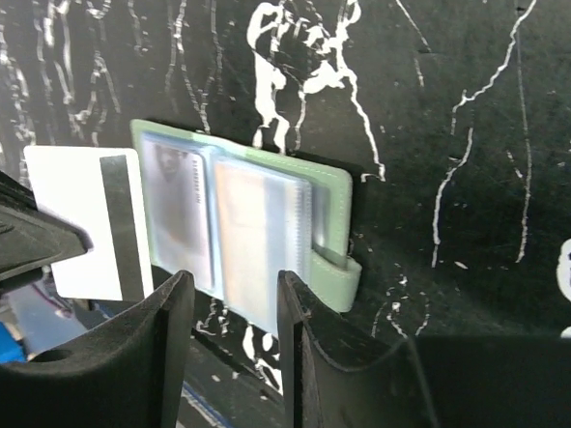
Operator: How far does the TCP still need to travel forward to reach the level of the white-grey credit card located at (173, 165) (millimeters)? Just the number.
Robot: 102
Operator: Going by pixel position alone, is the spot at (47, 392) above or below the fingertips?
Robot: below
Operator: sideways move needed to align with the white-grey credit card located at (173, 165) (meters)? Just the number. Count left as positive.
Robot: 0.038
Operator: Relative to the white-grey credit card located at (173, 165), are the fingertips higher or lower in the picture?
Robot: lower
